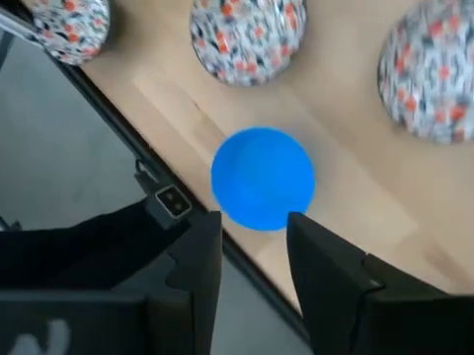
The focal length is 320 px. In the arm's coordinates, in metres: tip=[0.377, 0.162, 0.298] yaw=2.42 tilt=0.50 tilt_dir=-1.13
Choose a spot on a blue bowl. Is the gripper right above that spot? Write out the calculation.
Blue bowl: pixel (262, 171)
Going straight down, the gripper lands at: (350, 156)
Gap right in the image ≈ -0.103 m
Gap up in the image ≈ -0.022 m
Image right, in the arm's axes = (cos(yaw), sin(yaw)) = (cos(2.42), sin(2.42)) = (-0.751, 0.661)
Image up, in the arm's axes = (-sin(yaw), cos(yaw)) = (-0.661, -0.751)
Move = gap right × image right + gap up × image up = -0.103 × (-0.751, 0.661) + (-0.022) × (-0.661, -0.751) = (0.092, -0.052) m
Target = tip + move = (0.377, 0.162) + (0.092, -0.052) = (0.469, 0.110) m
Distance to move = √(0.092² + (-0.052)²) = 0.106 m
Lined up (within 0.02 m)? 0.106 ≥ 0.02, so no
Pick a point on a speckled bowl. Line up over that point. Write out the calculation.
Speckled bowl: pixel (246, 31)
Going straight down, the gripper lands at: (350, 156)
Gap right in the image ≈ -0.118 m
Gap up in the image ≈ 0.141 m
Image right, in the arm's axes = (cos(yaw), sin(yaw)) = (cos(2.42), sin(2.42)) = (-0.751, 0.661)
Image up, in the arm's axes = (-sin(yaw), cos(yaw)) = (-0.661, -0.751)
Move = gap right × image right + gap up × image up = -0.118 × (-0.751, 0.661) + 0.141 × (-0.661, -0.751) = (-0.005, -0.184) m
Target = tip + move = (0.377, 0.162) + (-0.005, -0.184) = (0.372, -0.022) m
Distance to move = √((-0.005)² + (-0.184)²) = 0.184 m
Lined up already (within 0.02 m)? 0.184 ≥ 0.02, so no
